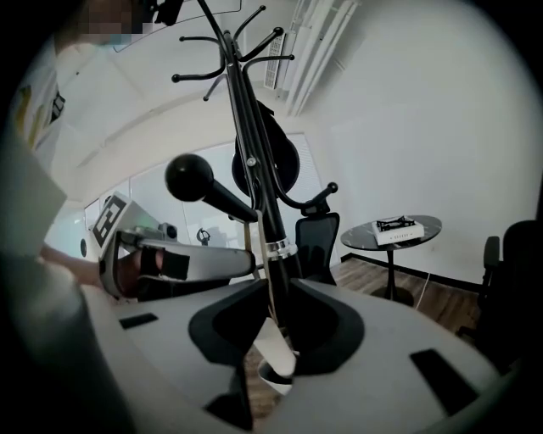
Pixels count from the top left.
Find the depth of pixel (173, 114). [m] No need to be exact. Approximately 1.64m.
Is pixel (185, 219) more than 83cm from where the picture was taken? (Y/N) Y.
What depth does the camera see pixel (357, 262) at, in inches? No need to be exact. Approximately 69in.
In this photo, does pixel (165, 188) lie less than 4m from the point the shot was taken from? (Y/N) Y.
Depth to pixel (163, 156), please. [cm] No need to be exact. Approximately 163cm.
